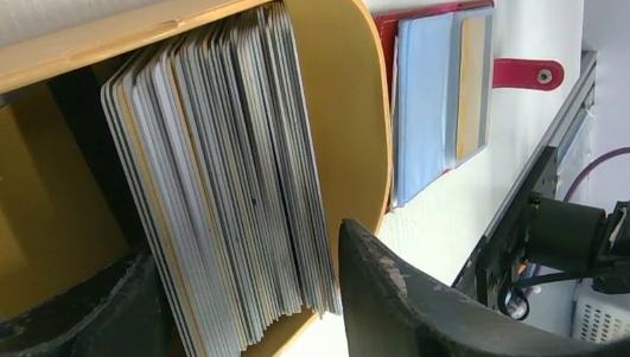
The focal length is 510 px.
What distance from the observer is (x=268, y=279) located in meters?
0.144

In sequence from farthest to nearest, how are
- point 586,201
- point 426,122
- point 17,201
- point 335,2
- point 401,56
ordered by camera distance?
1. point 586,201
2. point 426,122
3. point 401,56
4. point 335,2
5. point 17,201

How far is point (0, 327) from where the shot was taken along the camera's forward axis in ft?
0.235

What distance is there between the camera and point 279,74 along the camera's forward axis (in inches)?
5.30

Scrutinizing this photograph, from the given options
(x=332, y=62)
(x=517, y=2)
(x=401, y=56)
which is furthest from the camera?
(x=517, y=2)

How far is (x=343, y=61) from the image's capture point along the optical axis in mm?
174

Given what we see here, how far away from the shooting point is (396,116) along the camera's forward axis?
0.846 ft

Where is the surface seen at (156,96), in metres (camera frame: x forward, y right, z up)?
(0.108, -0.035, 0.018)

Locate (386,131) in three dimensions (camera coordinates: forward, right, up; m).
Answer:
(0.182, 0.024, 0.017)

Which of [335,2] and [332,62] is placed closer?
[335,2]

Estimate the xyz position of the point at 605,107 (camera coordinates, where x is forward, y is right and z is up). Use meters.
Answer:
(0.712, 0.381, 0.095)

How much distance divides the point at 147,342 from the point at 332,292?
2.64 inches

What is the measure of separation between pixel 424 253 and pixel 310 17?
0.218 meters

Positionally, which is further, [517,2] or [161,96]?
[517,2]

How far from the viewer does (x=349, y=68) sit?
0.175m

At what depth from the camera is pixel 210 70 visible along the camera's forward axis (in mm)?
118

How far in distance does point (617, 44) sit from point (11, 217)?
72.6 cm

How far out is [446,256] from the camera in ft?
1.244

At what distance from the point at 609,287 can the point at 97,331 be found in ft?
1.533

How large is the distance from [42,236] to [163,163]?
3.4 centimetres

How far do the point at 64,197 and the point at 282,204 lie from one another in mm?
57

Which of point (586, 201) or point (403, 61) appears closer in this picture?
point (403, 61)

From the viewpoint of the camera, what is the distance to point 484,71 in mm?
341
